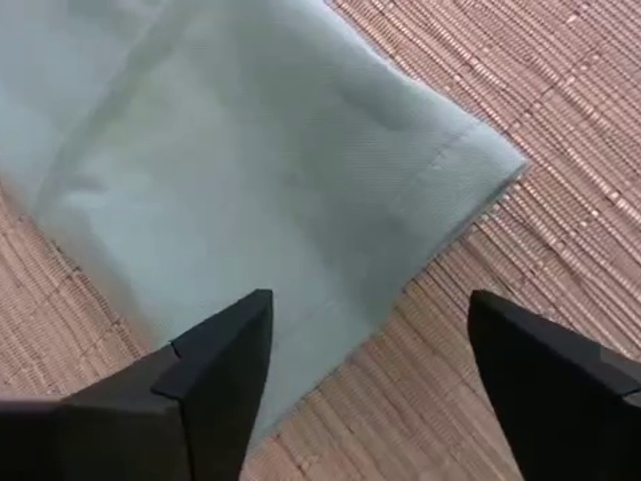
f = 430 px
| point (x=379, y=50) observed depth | 13.6 cm |
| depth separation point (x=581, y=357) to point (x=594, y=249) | 4.8 cm |
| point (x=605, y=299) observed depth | 11.4 cm |
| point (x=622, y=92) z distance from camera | 11.7 cm |
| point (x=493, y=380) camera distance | 9.2 cm |
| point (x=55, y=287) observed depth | 16.3 cm |
